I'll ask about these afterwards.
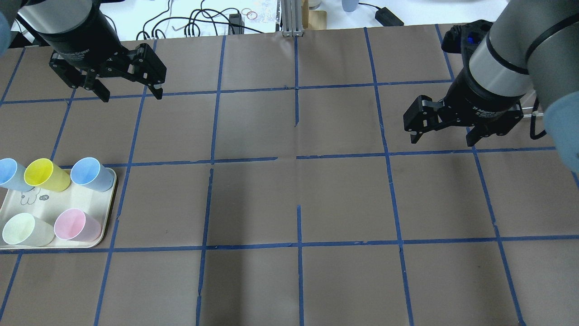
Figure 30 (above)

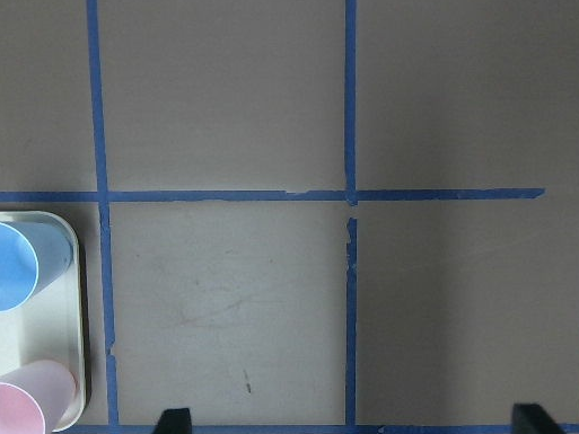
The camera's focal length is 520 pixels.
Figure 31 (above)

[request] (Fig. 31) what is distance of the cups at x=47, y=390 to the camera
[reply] ~0.478 m.
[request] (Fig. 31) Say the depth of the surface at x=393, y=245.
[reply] ~0.505 m.
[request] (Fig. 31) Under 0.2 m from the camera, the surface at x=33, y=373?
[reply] Nope.
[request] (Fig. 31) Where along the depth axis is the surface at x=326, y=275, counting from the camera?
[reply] ~0.511 m.
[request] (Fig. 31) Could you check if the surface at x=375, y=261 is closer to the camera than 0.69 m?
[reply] Yep.
